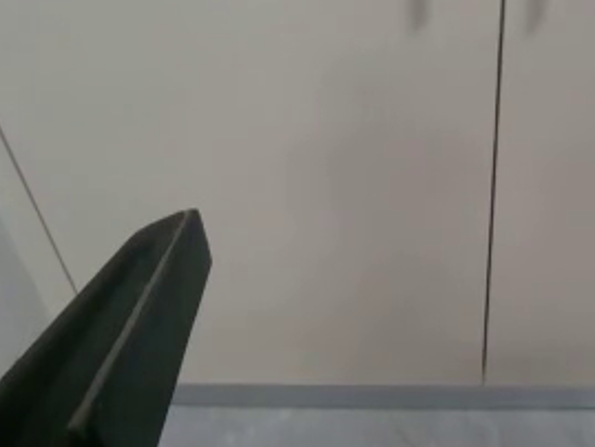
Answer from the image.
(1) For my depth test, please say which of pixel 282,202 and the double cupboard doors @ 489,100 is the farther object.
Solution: Pixel 282,202
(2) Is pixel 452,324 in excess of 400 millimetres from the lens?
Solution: Yes
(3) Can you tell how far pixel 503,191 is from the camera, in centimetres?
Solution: 61.8 centimetres
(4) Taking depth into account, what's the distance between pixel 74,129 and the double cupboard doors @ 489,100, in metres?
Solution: 0.338 metres
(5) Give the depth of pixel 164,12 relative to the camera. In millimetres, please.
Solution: 553 millimetres
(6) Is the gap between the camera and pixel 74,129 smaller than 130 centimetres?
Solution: Yes
